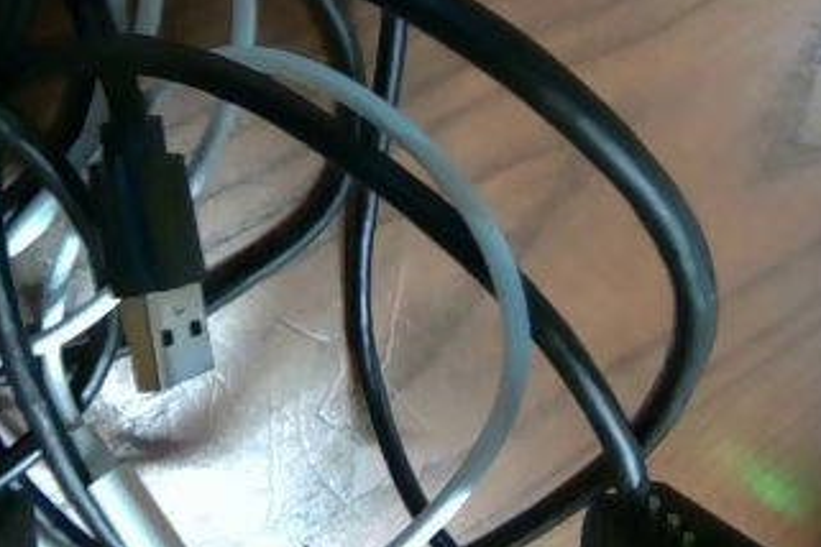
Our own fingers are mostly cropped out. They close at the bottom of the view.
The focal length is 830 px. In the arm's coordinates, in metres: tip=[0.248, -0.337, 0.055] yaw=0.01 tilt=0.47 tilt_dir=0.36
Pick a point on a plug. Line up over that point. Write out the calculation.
Plug: pixel (139, 175)
Spot straight below the gripper: (157, 328)
Error right in the image ≈ -0.011 m
Error up in the image ≈ 0.037 m
Image right, in the arm's axes = (cos(yaw), sin(yaw)) = (cos(0.01), sin(0.01)) = (1.000, 0.010)
Image up, in the arm's axes = (-sin(yaw), cos(yaw)) = (-0.010, 1.000)
Move = error right × image right + error up × image up = -0.011 × (1.000, 0.010) + 0.037 × (-0.010, 1.000) = (-0.011, 0.037) m
Target = tip + move = (0.248, -0.337) + (-0.011, 0.037) = (0.237, -0.300) m
Distance to move = √((-0.011)² + 0.037²) = 0.039 m
Lined up to begin with (within 0.02 m)? 0.039 ≥ 0.02, so no
